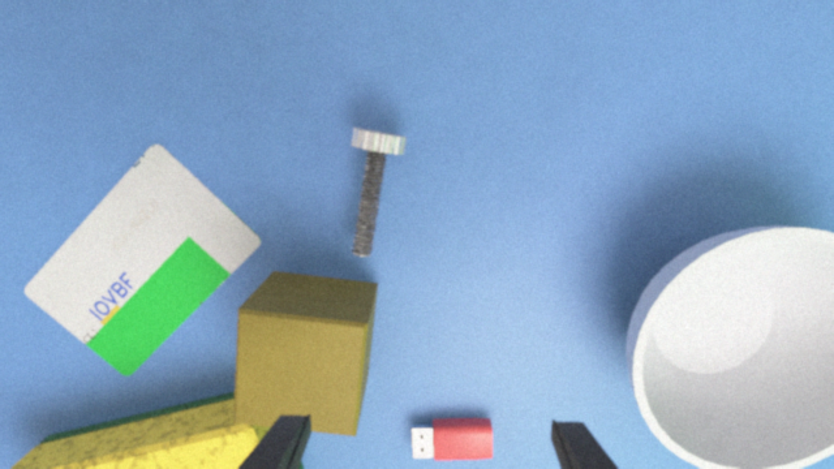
[INFO] gripper translation to the block near <305, 351> (centimeters; count right and down and forward as positive): [-4.1, -0.3, +3.3]
[INFO] offset from gripper axis to the card (centimeters; positive means right and down): [-11.4, -1.9]
[INFO] the plug up/down offset (gripper frame) (centimeters; count down as positive): +5.4
[INFO] the card z-depth (centimeters): 19.7
[INFO] approach-axis distance from fingertips to the plug (centimeters): 6.5
[INFO] the surface at <512, 399> left/right from fingers (centimeters; positive means right): +3.5
[INFO] the bowl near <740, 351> left/right of gripper: right
